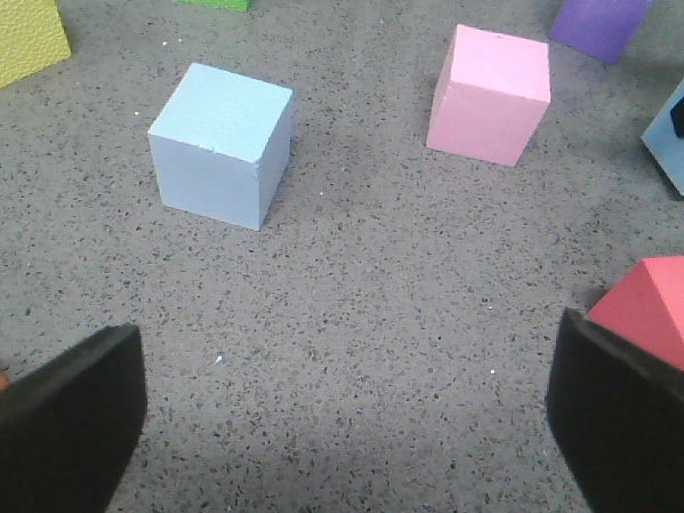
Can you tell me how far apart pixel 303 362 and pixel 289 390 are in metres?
0.016

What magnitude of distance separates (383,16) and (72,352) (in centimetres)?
44.1

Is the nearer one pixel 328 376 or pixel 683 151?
pixel 328 376

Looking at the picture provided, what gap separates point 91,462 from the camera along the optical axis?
82mm

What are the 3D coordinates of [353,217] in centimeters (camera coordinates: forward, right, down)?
(34.4, 0.7, -2.4)

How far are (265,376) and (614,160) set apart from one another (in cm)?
28.9

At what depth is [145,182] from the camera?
34.0 centimetres

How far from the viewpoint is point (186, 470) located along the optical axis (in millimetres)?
256

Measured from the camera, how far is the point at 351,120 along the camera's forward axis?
15.36 inches

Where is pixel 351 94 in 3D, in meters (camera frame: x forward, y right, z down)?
(0.405, 0.007, -0.119)

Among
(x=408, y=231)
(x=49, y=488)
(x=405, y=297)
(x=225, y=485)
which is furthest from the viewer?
(x=408, y=231)

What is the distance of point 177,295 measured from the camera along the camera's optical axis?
30.2 cm

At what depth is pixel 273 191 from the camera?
0.339 metres

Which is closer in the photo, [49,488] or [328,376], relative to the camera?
[49,488]

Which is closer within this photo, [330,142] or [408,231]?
[408,231]

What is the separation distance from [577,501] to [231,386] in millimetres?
172

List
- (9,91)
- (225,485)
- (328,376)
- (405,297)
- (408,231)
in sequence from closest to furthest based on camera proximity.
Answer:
1. (225,485)
2. (328,376)
3. (405,297)
4. (408,231)
5. (9,91)

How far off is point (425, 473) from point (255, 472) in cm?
7.8

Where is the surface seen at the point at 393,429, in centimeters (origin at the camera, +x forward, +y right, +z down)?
(27.7, 2.5, 8.3)

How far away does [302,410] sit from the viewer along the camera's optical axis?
27.6 cm

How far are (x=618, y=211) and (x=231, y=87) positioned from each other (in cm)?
26.1

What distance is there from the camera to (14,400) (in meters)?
0.070

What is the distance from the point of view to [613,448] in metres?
0.083
